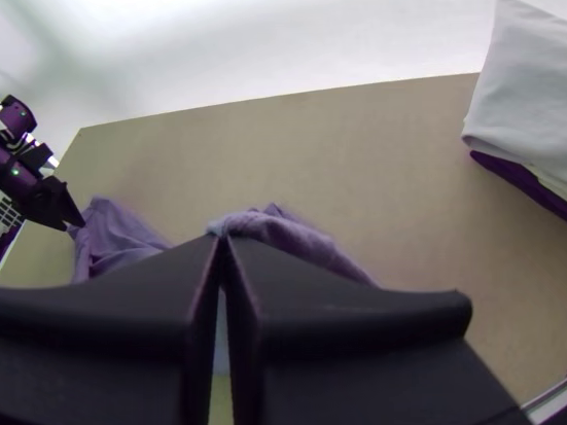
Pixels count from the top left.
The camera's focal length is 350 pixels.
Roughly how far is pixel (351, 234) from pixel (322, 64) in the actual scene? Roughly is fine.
299 millimeters
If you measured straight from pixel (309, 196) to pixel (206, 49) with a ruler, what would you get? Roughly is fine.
325 millimeters
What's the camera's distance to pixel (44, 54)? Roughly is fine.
607 millimeters
